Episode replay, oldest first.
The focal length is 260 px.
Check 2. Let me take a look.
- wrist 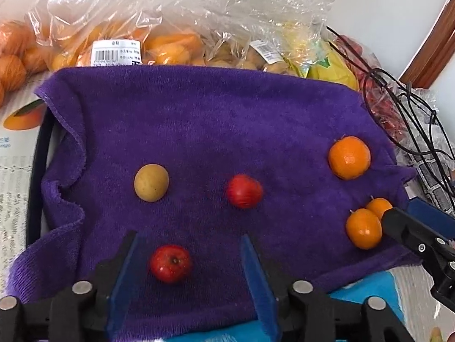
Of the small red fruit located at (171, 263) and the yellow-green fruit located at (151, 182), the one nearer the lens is the small red fruit.
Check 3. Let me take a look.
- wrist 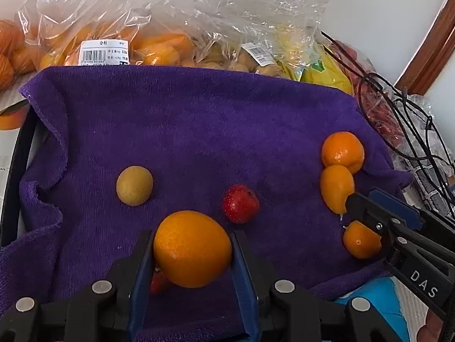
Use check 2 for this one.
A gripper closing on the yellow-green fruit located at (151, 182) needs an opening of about 2.4 cm.
